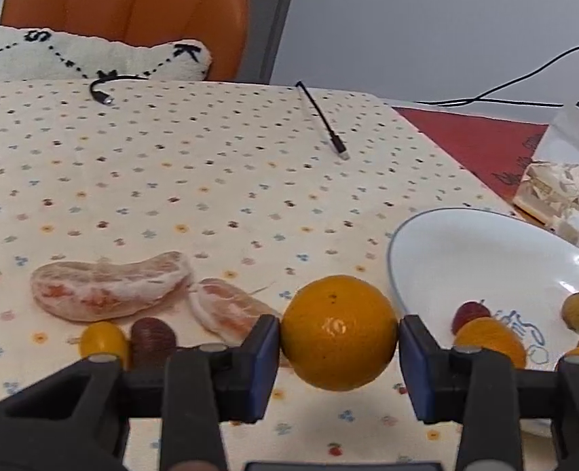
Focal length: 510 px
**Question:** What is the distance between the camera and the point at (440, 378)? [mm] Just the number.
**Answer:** 106

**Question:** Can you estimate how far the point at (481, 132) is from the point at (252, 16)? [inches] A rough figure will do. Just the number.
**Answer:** 53

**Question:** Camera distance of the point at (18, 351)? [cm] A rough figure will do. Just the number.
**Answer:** 21

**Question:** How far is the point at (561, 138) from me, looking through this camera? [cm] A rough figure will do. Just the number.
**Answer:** 44

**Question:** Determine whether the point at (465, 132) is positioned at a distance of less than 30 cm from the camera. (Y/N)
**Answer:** N

